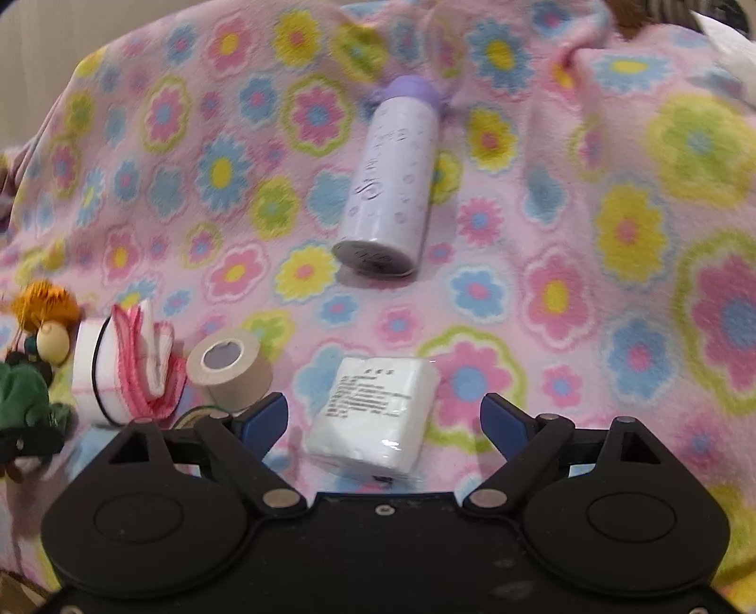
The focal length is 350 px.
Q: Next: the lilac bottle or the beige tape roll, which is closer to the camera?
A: Looks like the beige tape roll.
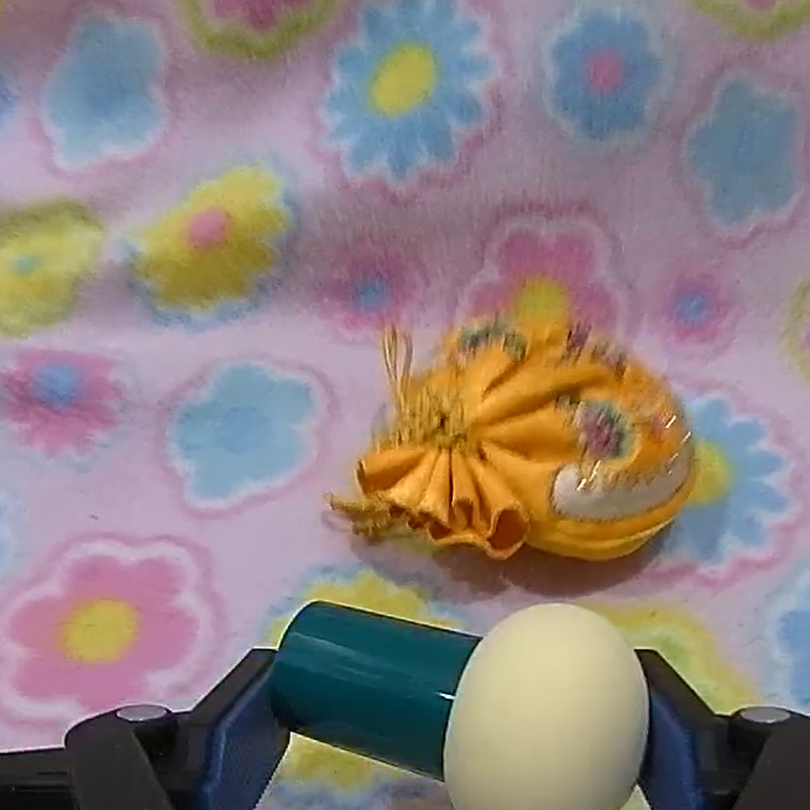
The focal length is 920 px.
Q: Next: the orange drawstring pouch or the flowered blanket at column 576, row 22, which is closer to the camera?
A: Looks like the orange drawstring pouch.
